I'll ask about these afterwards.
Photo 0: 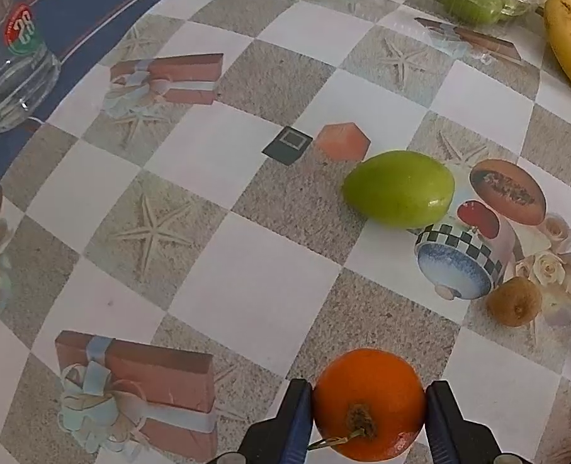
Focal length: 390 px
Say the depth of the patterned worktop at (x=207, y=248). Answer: Roughly 0.198 m.
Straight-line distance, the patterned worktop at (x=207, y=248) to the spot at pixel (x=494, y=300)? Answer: Roughly 0.147 m.
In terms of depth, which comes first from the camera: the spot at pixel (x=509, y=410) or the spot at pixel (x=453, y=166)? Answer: The spot at pixel (x=509, y=410).
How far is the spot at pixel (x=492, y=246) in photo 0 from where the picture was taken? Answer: Roughly 0.191 m.
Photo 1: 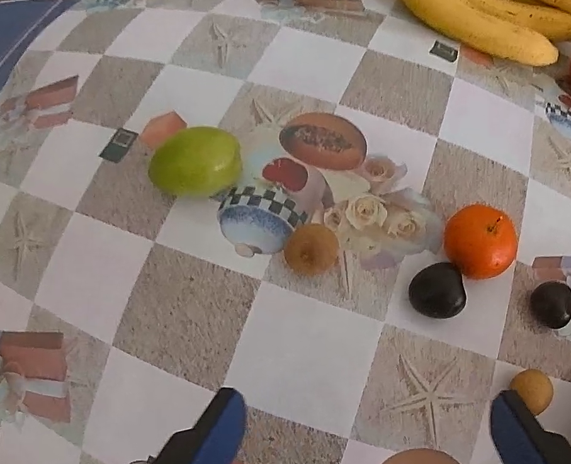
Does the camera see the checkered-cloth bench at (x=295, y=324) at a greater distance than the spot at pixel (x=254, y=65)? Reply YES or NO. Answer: NO.
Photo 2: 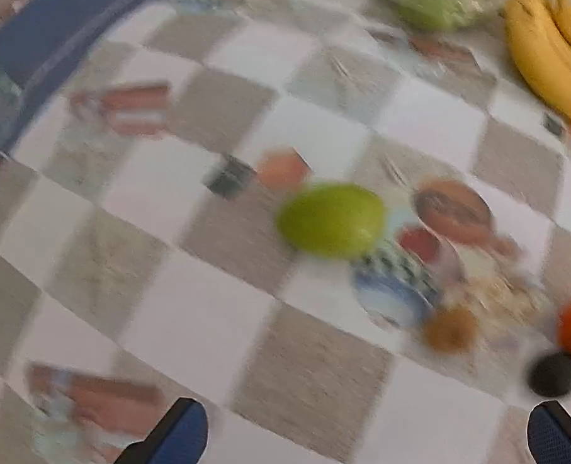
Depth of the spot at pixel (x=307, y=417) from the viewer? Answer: Roughly 0.171 m.
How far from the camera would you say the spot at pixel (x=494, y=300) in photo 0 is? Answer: Roughly 0.166 m.
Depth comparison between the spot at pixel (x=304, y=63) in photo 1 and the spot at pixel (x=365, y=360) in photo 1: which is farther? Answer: The spot at pixel (x=304, y=63) in photo 1.
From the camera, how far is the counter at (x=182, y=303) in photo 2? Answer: Roughly 0.198 m.
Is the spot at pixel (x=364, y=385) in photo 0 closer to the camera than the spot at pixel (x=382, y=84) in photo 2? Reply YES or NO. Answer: YES.
